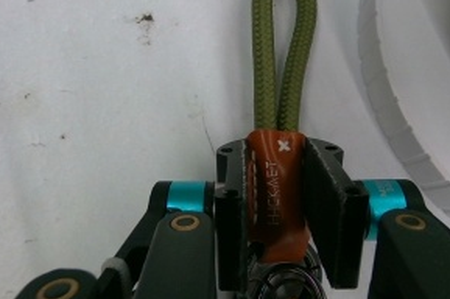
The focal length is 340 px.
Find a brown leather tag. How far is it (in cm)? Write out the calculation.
Position in the image: (279, 229)
Opposite edges: (274, 132), (280, 261)
Apparent size = √((280 - 274)² + (261 - 132)²) = 129 px
Actual size ≈ 3.4 cm
Distance = focal length × actual size / apparent size = 340 × 3.4 / 129 = 9.0 cm
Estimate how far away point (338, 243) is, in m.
0.071
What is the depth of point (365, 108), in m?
0.120
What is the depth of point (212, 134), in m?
0.117
